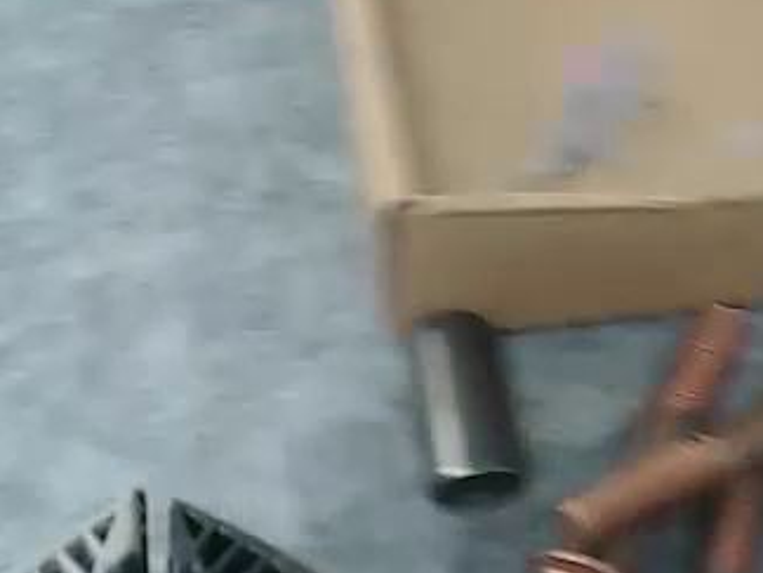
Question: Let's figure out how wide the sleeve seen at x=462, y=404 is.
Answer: ~0.017 meters

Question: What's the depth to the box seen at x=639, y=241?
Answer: ~0.192 meters

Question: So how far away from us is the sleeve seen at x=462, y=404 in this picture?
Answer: ~0.187 meters

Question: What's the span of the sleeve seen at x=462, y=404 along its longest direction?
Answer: ~0.034 meters

